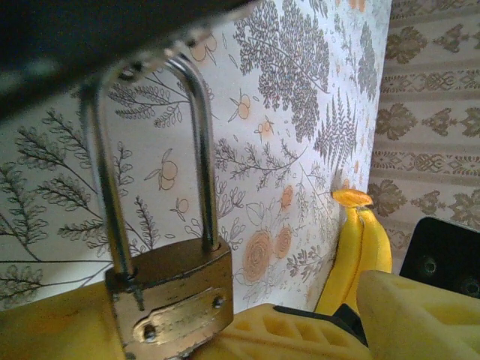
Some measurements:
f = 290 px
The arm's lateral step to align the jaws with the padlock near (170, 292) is 1.8 cm to the left.
